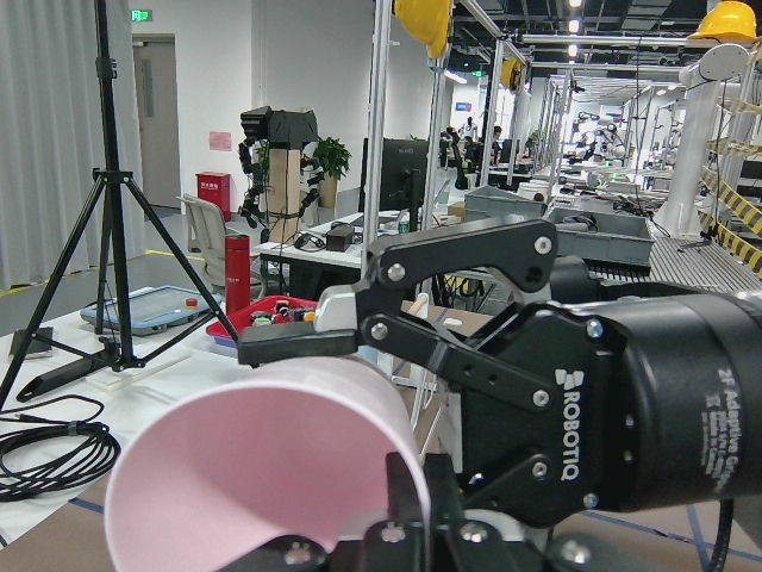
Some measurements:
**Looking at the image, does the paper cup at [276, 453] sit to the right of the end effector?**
no

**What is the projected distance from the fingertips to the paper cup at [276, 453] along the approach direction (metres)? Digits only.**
0.047

